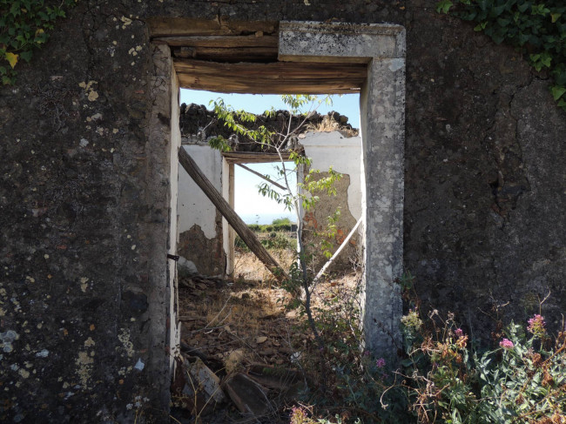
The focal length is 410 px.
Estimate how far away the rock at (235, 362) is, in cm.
357.5
